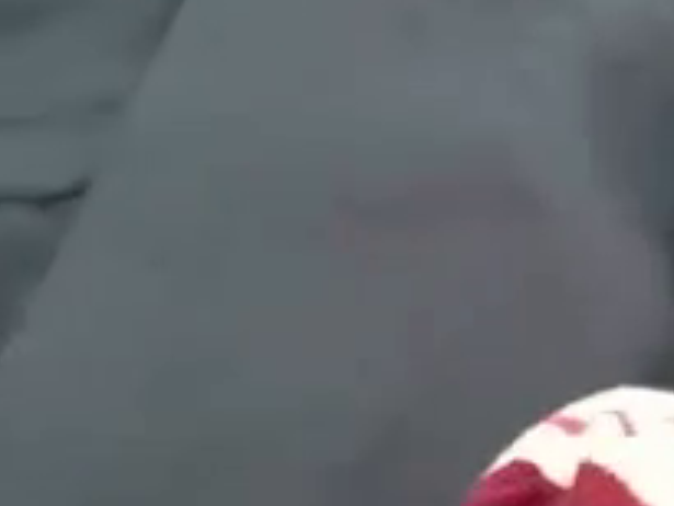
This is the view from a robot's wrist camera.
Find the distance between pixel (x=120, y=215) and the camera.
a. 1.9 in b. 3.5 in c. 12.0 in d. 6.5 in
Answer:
d
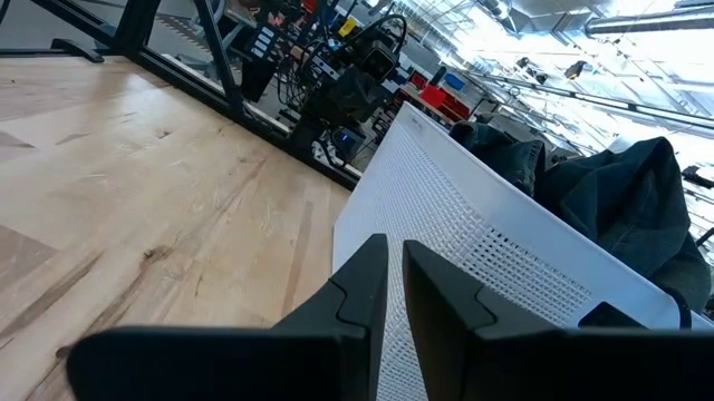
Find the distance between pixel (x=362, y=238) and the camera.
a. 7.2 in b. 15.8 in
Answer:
b
